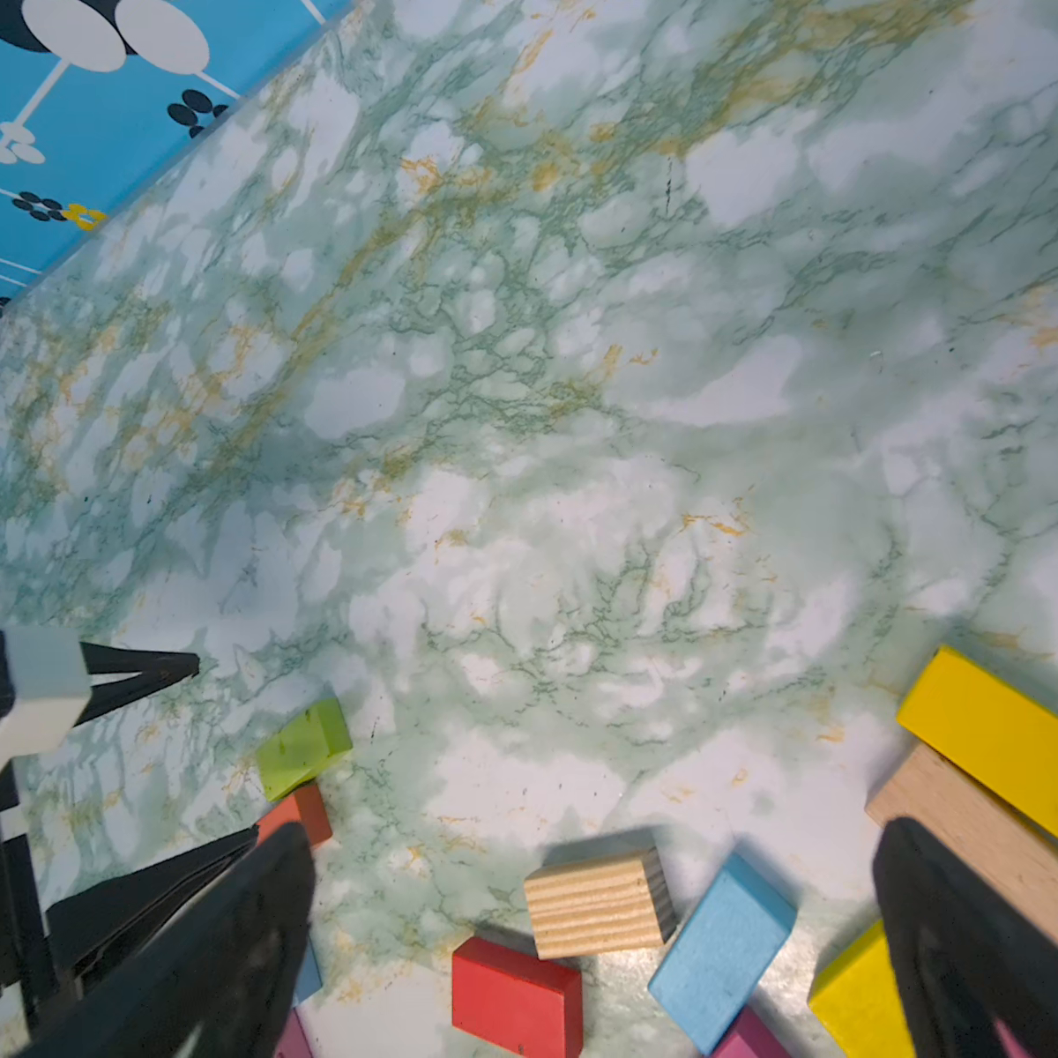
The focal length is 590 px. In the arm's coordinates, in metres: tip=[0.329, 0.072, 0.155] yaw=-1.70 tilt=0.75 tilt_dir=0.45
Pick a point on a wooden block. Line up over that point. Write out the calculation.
Wooden block: at (1019, 747)
Where the gripper would land: (756, 715)
Offset right in the image ≈ 0.079 m
Offset up in the image ≈ 0.000 m
Image right, in the arm's axes = (cos(yaw), sin(yaw)) = (cos(-1.70), sin(-1.70)) = (-0.129, -0.992)
Image up, in the arm's axes = (-sin(yaw), cos(yaw)) = (0.992, -0.129)
Move = offset right × image right + offset up × image up = 0.079 × (-0.129, -0.992) + 0.000 × (0.992, -0.129) = (-0.010, -0.078) m
Target = tip + move = (0.329, 0.072) + (-0.010, -0.078) = (0.319, -0.006) m
Length of the move = √((-0.010)² + (-0.078)²) = 0.079 m
Lined up to begin with (within 0.02 m)? 0.079 ≥ 0.02, so no
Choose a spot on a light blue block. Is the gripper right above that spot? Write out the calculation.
Light blue block: at (732, 938)
Where the gripper would land: (756, 715)
Offset right in the image ≈ -0.008 m
Offset up in the image ≈ -0.070 m
Image right, in the arm's axes = (cos(yaw), sin(yaw)) = (cos(-1.70), sin(-1.70)) = (-0.129, -0.992)
Image up, in the arm's axes = (-sin(yaw), cos(yaw)) = (0.992, -0.129)
Move = offset right × image right + offset up × image up = -0.008 × (-0.129, -0.992) + (-0.070) × (0.992, -0.129) = (-0.068, 0.017) m
Target = tip + move = (0.329, 0.072) + (-0.068, 0.017) = (0.261, 0.089) m
Length of the move = √((-0.068)² + 0.017²) = 0.070 m
Lined up (within 0.02 m)? 0.070 ≥ 0.02, so no
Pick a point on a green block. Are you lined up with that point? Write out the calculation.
Green block: at (296, 755)
Where the gripper would land: (756, 715)
Offset right in the image ≈ -0.235 m
Offset up in the image ≈ -0.036 m
Image right, in the arm's axes = (cos(yaw), sin(yaw)) = (cos(-1.70), sin(-1.70)) = (-0.129, -0.992)
Image up, in the arm's axes = (-sin(yaw), cos(yaw)) = (0.992, -0.129)
Move = offset right × image right + offset up × image up = -0.235 × (-0.129, -0.992) + (-0.036) × (0.992, -0.129) = (-0.005, 0.238) m
Target = tip + move = (0.329, 0.072) + (-0.005, 0.238) = (0.324, 0.310) m
Length of the move = √((-0.005)² + 0.238²) = 0.238 m
Lined up (within 0.02 m)? 0.238 ≥ 0.02, so no
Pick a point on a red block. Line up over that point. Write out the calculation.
Red block: at (514, 994)
Where the gripper would land: (756, 715)
Offset right in the image ≈ -0.098 m
Offset up in the image ≈ -0.109 m
Image right, in the arm's axes = (cos(yaw), sin(yaw)) = (cos(-1.70), sin(-1.70)) = (-0.129, -0.992)
Image up, in the arm's axes = (-sin(yaw), cos(yaw)) = (0.992, -0.129)
Move = offset right × image right + offset up × image up = -0.098 × (-0.129, -0.992) + (-0.109) × (0.992, -0.129) = (-0.095, 0.111) m
Target = tip + move = (0.329, 0.072) + (-0.095, 0.111) = (0.234, 0.183) m
Length of the move = √((-0.095)² + 0.111²) = 0.146 m
Lined up to begin with (within 0.02 m)? 0.146 ≥ 0.02, so no
